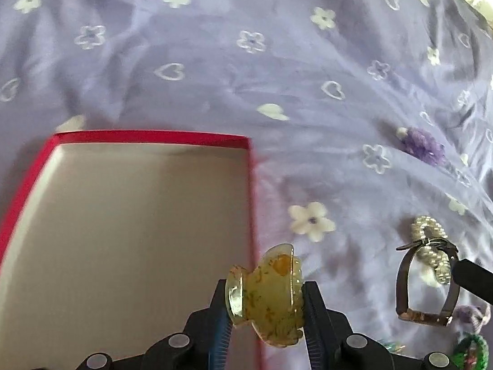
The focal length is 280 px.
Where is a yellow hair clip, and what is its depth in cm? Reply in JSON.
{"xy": [265, 297], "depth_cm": 10.7}
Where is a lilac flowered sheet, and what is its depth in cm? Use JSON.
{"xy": [313, 40], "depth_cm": 39.9}
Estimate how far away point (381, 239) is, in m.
0.265
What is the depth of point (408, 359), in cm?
7.2
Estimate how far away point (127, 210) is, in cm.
21.7
